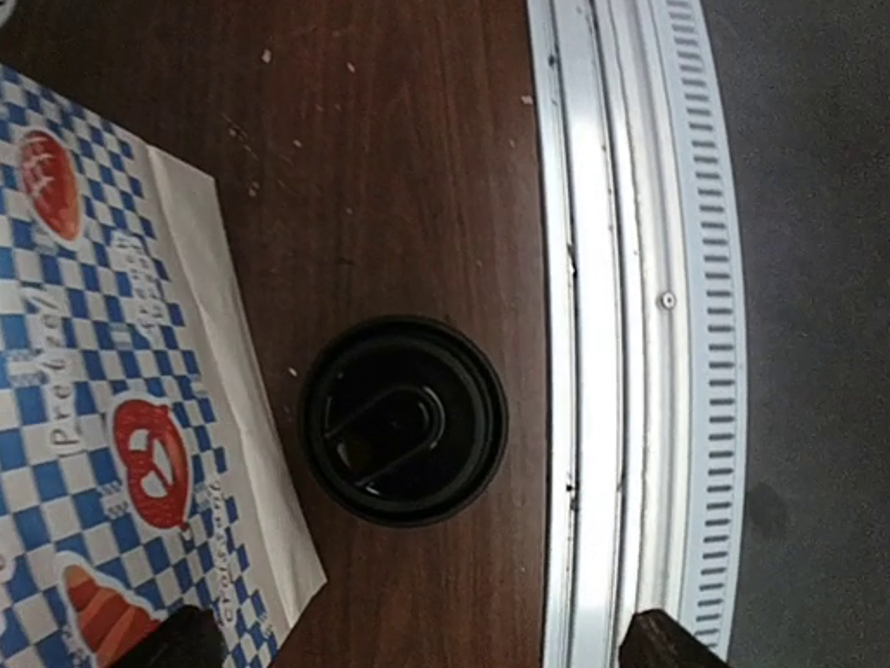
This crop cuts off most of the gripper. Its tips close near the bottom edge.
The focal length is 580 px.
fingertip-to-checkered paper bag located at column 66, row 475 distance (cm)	13
